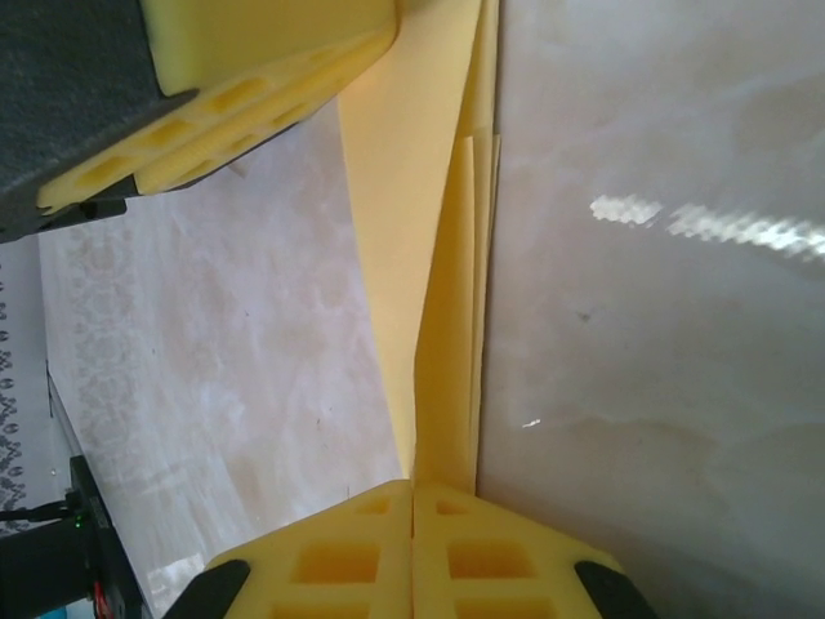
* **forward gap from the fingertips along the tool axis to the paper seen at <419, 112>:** 2.6cm
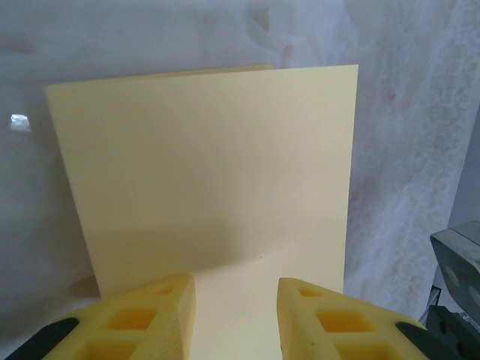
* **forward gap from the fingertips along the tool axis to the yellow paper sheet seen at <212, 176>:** 1.6cm
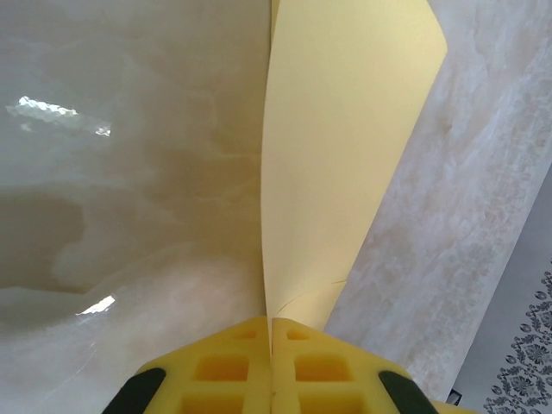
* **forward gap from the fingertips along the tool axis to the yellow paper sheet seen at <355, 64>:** 7.3cm
